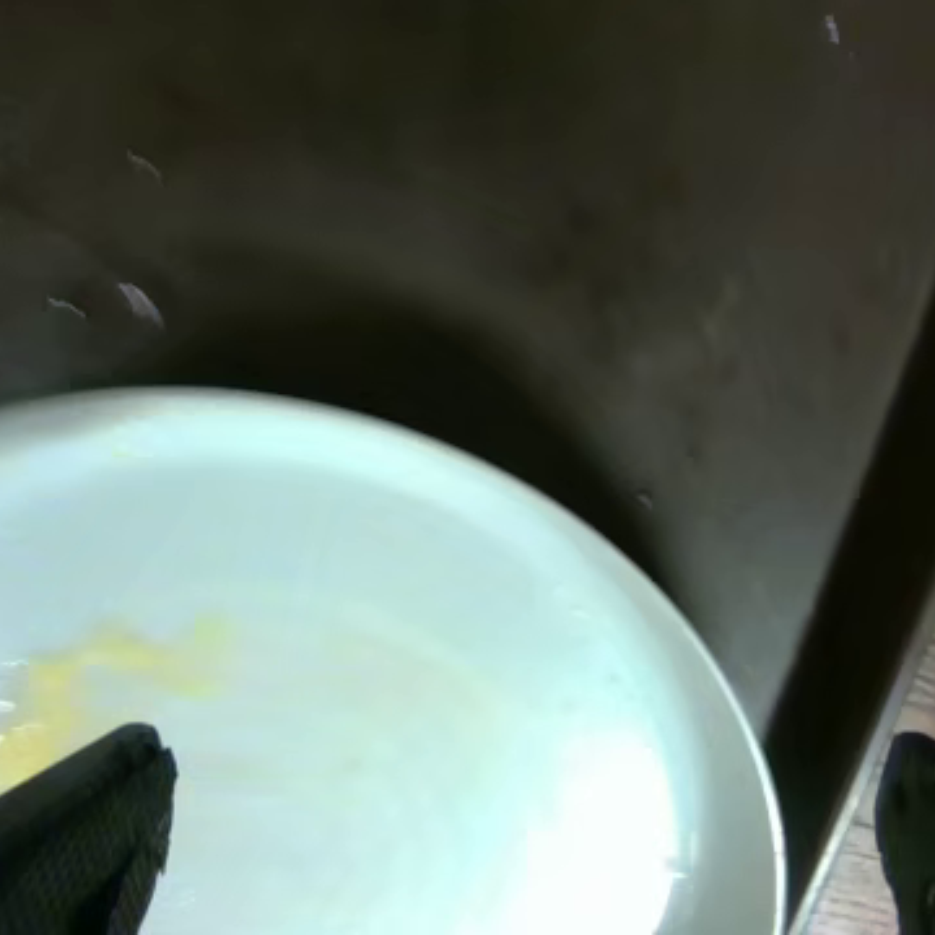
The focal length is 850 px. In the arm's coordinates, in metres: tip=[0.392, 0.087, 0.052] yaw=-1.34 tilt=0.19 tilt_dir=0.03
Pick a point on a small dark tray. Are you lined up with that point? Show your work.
Small dark tray: pixel (645, 237)
Where the gripper would land: (508, 588)
Error right in the picture ≈ 0.021 m
Error up in the picture ≈ 0.060 m
Picture right, in the arm's axes = (cos(yaw), sin(yaw)) = (cos(-1.34), sin(-1.34)) = (0.229, -0.973)
Picture up, in the arm's axes = (-sin(yaw), cos(yaw)) = (0.973, 0.229)
Move = error right · picture right + error up · picture up = 0.021 · (0.229, -0.973) + 0.060 · (0.973, 0.229) = (0.063, -0.007) m
Goal = tip + move = (0.392, 0.087) + (0.063, -0.007) = (0.455, 0.080) m
Distance to move = √(0.063² + (-0.007)²) = 0.063 m
Lined up (within 0.02 m)? 0.063 ≥ 0.02, so no
